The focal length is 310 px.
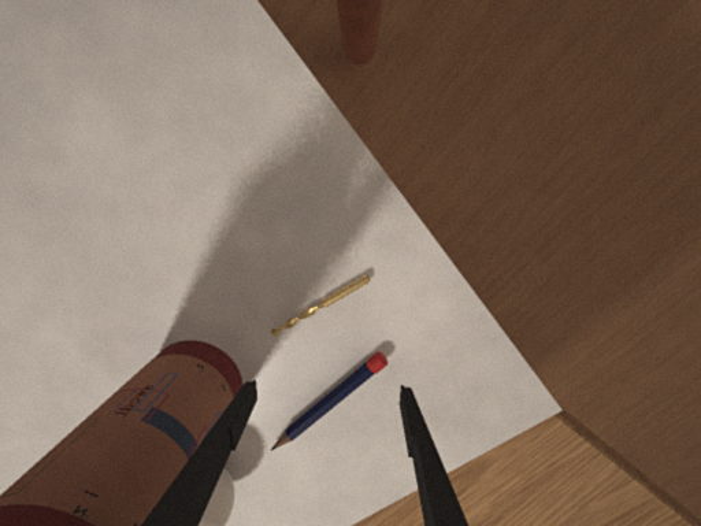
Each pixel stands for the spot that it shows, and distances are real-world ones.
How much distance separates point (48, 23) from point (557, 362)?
132.6 centimetres

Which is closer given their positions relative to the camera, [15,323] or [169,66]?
[169,66]

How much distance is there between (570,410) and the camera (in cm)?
110.7

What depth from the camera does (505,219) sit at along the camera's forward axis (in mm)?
924

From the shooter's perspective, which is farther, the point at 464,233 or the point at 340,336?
the point at 464,233

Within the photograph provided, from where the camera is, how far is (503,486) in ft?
0.681

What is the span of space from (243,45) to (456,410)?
227 mm

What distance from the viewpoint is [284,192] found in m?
0.157

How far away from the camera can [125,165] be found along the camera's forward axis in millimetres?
155

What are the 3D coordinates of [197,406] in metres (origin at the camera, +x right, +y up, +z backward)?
(-0.073, -0.068, -0.147)

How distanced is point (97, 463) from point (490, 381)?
0.189m

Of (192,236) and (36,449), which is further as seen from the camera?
(36,449)

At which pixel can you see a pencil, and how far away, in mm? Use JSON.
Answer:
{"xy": [333, 397], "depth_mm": 181}

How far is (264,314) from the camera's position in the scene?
6.94 inches

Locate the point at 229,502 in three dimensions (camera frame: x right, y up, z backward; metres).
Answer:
(-0.074, -0.145, -0.187)

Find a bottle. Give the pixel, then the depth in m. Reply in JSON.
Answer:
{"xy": [128, 444], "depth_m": 0.116}

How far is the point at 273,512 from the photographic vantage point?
220 millimetres

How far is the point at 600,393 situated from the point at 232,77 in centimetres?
143.6

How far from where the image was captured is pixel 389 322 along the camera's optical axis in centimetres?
17.5
